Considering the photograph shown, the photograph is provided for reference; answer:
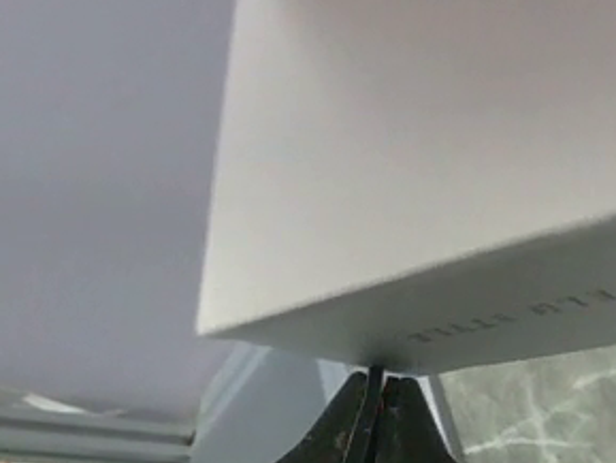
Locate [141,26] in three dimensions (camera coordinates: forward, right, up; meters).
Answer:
(0.498, -0.084, 0.105)

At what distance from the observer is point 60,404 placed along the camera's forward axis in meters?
0.721

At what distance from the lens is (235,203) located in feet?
0.454

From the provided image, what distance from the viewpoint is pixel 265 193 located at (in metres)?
0.131

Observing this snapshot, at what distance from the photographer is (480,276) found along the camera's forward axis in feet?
0.316

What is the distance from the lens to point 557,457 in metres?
0.386

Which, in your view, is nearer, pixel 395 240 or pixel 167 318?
pixel 395 240

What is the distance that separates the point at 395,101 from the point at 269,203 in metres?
0.028

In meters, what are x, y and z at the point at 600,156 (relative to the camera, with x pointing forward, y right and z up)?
(0.080, 0.026, 0.007)

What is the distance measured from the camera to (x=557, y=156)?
84mm

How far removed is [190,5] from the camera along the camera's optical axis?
49.0 cm

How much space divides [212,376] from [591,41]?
0.651 metres

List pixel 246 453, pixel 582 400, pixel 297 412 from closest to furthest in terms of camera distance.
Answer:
pixel 582 400, pixel 297 412, pixel 246 453

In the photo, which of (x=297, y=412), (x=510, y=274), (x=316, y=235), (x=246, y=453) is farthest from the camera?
(x=246, y=453)

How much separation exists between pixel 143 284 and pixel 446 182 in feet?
1.846

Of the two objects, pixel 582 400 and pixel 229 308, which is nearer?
pixel 229 308

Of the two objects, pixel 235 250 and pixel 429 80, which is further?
pixel 235 250

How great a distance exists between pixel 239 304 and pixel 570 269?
53mm

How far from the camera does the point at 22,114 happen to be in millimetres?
533

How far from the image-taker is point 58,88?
52.2 cm

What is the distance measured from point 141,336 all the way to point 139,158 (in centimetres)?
16.5

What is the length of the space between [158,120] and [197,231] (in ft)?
0.311

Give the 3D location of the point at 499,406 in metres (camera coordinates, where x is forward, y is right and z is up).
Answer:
(0.428, 0.091, -0.083)
